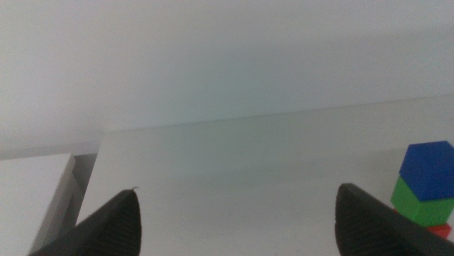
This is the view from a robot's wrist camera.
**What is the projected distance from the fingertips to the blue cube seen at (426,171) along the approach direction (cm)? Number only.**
22.7

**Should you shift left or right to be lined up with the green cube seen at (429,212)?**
right

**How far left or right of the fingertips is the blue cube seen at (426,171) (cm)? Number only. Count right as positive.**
+22.5

